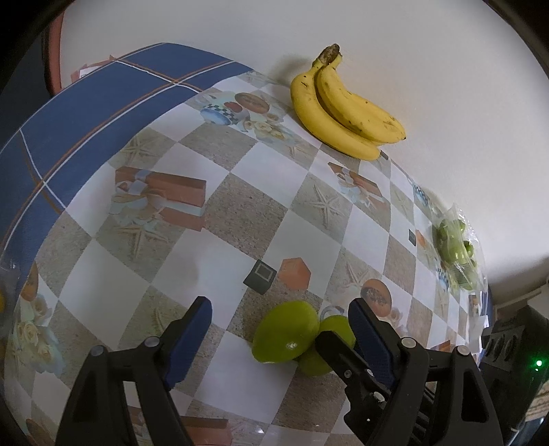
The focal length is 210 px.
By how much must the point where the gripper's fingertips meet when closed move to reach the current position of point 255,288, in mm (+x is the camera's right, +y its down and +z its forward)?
(-18, 2, 34)

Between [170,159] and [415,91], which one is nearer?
[170,159]

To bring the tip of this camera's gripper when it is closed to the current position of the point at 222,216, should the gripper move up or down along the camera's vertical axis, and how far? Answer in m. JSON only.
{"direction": "up", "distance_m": 0.056}

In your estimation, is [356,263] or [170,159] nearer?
[170,159]

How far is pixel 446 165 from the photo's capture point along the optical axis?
0.305 m

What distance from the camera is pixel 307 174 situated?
231 mm

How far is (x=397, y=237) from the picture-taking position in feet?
0.857

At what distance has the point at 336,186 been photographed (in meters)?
0.244

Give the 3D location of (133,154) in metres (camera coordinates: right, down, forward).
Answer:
(-0.143, -0.086, 0.158)

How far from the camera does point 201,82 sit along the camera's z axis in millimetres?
231

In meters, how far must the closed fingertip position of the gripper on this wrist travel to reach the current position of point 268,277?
0.043

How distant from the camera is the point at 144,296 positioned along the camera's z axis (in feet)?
0.421

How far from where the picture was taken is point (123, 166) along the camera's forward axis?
15.1 cm

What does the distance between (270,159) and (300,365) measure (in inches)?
7.96

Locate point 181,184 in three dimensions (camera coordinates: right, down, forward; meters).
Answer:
(-0.086, -0.051, 0.169)

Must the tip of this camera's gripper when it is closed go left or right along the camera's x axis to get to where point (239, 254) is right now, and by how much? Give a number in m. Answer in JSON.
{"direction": "left", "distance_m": 0.031}

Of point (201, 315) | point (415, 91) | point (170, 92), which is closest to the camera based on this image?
point (201, 315)

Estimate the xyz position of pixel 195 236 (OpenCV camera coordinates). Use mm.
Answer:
(-66, -4, 160)

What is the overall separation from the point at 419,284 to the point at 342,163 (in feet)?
0.677

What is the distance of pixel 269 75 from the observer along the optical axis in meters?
0.304

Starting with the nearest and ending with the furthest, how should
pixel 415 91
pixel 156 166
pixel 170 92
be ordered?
pixel 156 166, pixel 170 92, pixel 415 91

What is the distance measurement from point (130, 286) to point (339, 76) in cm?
40.8

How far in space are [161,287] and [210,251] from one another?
0.159 feet

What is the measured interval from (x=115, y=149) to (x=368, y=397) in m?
0.284

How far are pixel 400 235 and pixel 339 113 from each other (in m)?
0.190

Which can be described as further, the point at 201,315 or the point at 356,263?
the point at 356,263

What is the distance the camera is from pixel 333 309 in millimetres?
185
